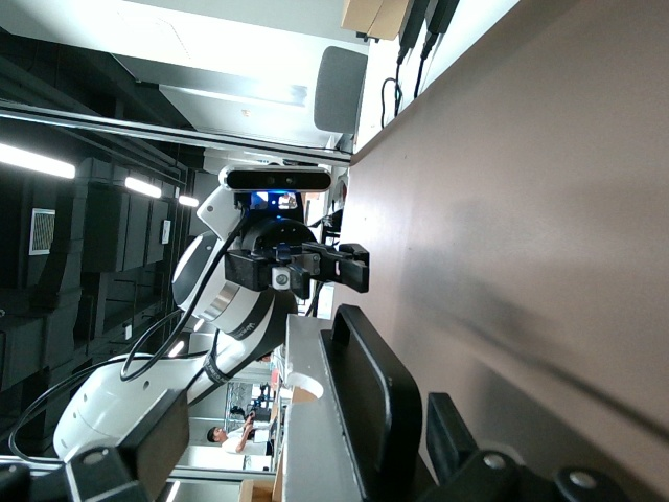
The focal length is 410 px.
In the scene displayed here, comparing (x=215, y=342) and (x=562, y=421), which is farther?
(x=215, y=342)

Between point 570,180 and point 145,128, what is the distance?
1273 millimetres

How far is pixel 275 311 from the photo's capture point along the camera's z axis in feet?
1.729

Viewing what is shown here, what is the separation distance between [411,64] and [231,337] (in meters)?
0.590

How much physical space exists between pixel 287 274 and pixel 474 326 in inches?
7.41

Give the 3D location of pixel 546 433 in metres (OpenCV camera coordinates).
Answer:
(0.143, 0.124, 0.275)

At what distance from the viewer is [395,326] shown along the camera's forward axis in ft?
2.118

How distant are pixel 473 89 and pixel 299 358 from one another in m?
0.377

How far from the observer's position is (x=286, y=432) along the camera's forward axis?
16.6 centimetres

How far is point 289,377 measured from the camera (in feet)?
0.733

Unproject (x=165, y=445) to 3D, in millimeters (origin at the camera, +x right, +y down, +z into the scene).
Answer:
(-55, 62, 129)

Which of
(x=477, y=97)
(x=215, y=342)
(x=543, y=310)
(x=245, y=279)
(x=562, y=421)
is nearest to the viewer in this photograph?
(x=562, y=421)

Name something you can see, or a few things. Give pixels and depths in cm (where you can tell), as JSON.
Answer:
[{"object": "handle", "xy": [377, 403]}, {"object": "panel", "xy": [313, 417], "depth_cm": 17.9}]

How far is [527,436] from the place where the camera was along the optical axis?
295 mm

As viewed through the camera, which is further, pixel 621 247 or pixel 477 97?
pixel 477 97

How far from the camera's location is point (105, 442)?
0.500m

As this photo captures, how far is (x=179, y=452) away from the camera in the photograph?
14.1 centimetres

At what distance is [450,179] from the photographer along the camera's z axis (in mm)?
502
